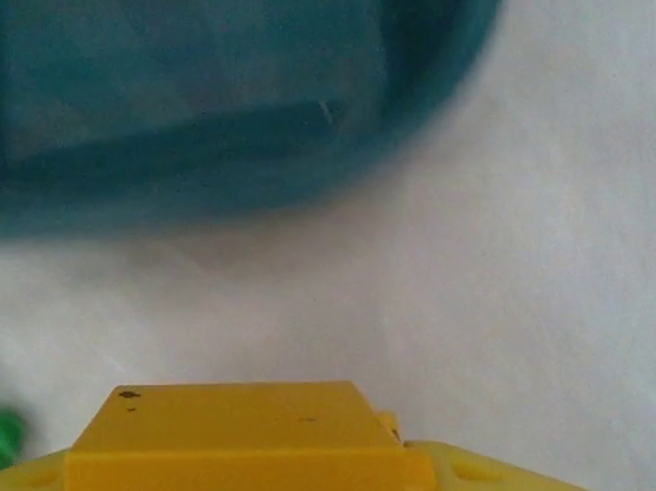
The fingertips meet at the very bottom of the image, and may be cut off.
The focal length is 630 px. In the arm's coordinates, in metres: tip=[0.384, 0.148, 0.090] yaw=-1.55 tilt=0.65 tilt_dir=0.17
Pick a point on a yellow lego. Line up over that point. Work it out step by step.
Yellow lego: pixel (220, 434)
Going straight down, the gripper lands at: (254, 477)
Gap right in the image ~ -0.003 m
Gap up in the image ~ 0.009 m
Image right, in the arm's axes = (cos(yaw), sin(yaw)) = (cos(-1.55), sin(-1.55)) = (0.021, -1.000)
Image up, in the arm's axes = (-sin(yaw), cos(yaw)) = (1.000, 0.021)
Move = gap right * image right + gap up * image up = -0.003 * (0.021, -1.000) + 0.009 * (1.000, 0.021) = (0.009, 0.003) m
Goal = tip + move = (0.384, 0.148) + (0.009, 0.003) = (0.393, 0.151) m
Length of the move = sqrt(0.009**2 + 0.003**2) = 0.009 m
Lined up before the move (within 0.02 m)? 0.009 < 0.02, so yes
